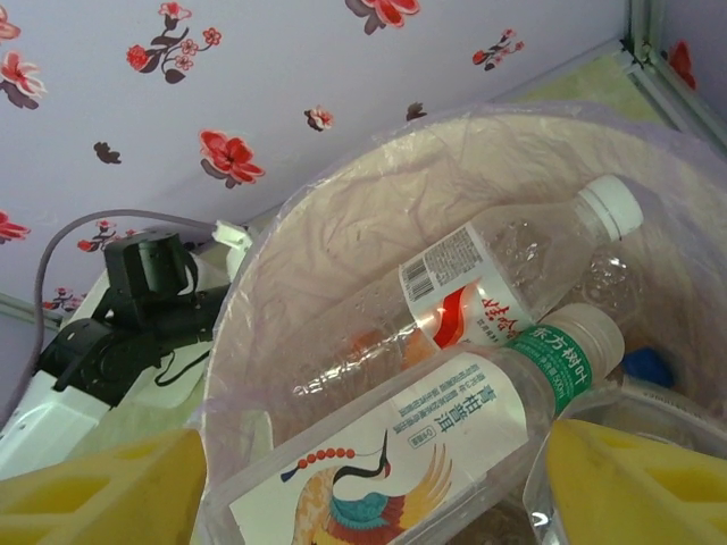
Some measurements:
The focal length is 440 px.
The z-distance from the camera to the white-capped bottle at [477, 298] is 219 mm.
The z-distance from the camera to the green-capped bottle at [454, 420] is 175 mm.
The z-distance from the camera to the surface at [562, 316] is 220 mm.
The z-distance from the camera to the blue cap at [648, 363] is 253 mm.
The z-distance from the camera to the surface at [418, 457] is 163 mm.
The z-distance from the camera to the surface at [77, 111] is 589 mm.
